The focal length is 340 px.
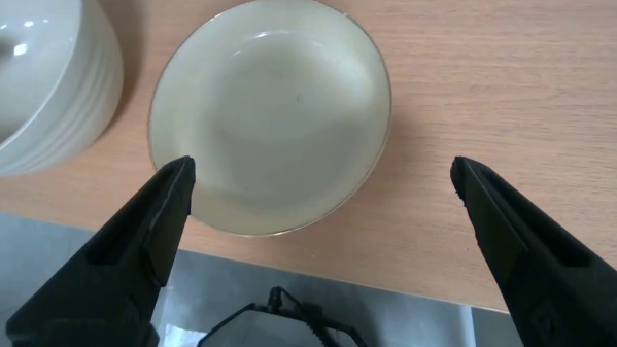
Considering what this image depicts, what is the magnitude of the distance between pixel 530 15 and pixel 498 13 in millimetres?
20

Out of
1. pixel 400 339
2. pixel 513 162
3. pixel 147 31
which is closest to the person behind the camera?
pixel 513 162

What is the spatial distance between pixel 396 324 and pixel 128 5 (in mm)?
828

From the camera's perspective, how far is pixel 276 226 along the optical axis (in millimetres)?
199

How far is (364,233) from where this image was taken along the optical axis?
0.199m

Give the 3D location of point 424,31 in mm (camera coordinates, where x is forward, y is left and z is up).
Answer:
(236, -82, 100)

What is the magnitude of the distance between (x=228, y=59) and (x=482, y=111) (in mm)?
176

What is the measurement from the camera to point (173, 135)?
0.724 feet

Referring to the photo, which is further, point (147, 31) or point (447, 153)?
point (147, 31)

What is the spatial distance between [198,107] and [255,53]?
5.9cm

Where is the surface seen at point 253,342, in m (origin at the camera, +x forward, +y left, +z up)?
(0.872, 0.143, -0.443)

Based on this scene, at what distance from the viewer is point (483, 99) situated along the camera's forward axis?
211 mm

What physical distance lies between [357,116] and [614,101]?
147 mm

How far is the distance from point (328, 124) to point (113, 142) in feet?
0.547

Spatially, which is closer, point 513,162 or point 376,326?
point 513,162

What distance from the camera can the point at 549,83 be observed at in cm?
20.7

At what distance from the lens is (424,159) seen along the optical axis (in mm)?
206

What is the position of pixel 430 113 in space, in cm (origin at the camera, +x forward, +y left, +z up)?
(21.5, -7.7, 3.8)

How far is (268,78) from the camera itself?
0.244m

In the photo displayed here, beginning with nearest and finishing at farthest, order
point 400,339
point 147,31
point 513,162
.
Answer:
point 513,162
point 147,31
point 400,339

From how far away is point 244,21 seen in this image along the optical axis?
23.1cm

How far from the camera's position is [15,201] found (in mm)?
255
